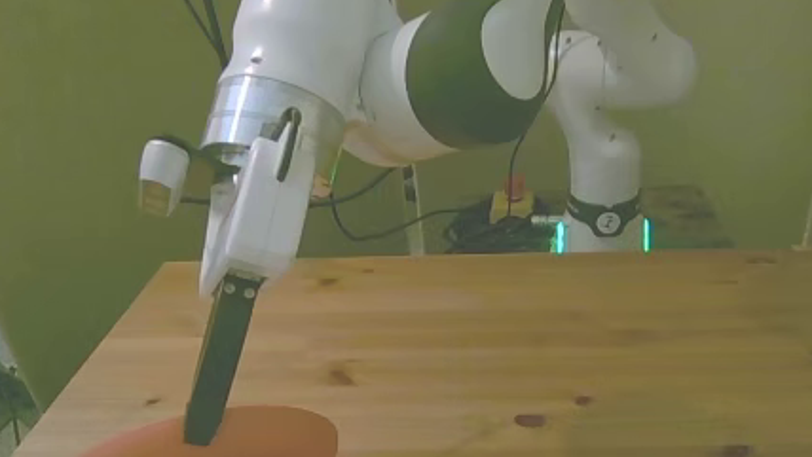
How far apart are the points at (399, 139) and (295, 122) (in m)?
0.136
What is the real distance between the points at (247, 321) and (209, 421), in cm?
6.5
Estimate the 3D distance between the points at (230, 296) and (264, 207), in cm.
8.5
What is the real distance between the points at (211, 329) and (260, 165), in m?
0.114
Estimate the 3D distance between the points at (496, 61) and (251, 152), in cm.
16.5
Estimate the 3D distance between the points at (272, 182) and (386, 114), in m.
0.145
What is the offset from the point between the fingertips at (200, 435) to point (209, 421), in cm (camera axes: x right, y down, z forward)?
0.8, -0.9, -0.5
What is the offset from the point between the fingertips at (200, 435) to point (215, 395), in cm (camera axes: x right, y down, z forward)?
1.1, -2.5, -0.5
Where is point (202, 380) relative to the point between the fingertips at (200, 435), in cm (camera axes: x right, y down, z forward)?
0.5, -3.5, -0.9
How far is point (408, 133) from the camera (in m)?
0.514
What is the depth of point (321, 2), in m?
0.469
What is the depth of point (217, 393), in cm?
45.2
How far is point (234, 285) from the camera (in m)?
0.449
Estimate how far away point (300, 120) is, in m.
0.399
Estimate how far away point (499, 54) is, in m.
0.469
